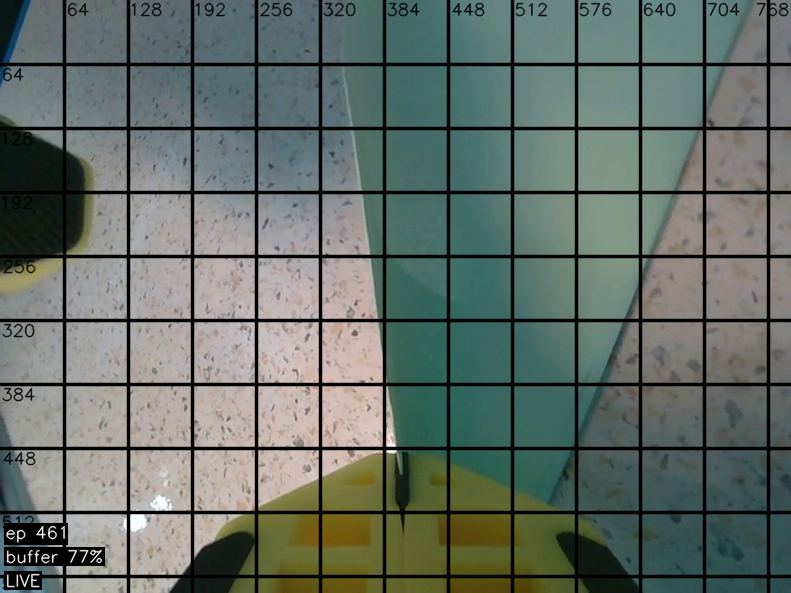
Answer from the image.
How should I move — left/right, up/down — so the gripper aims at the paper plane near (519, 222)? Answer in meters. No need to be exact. 0.03m right, then 0.04m up
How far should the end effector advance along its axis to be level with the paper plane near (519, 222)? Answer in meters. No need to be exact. approximately 0.04m
